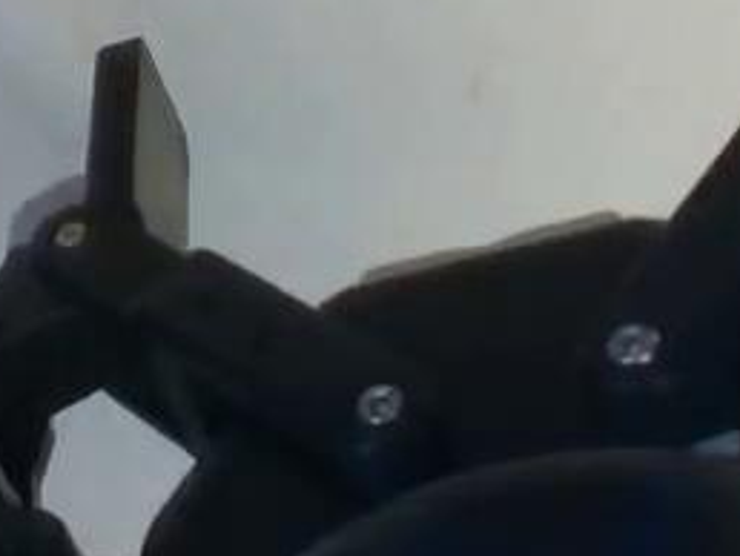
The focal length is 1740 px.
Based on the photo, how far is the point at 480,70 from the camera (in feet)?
1.61

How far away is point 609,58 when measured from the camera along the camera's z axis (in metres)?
0.49

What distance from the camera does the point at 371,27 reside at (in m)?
0.48

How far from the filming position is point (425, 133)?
19.84 inches

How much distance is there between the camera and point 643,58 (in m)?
0.49

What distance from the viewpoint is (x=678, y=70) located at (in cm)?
49.3

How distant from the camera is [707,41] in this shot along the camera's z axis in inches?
19.19

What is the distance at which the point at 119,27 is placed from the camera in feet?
1.57
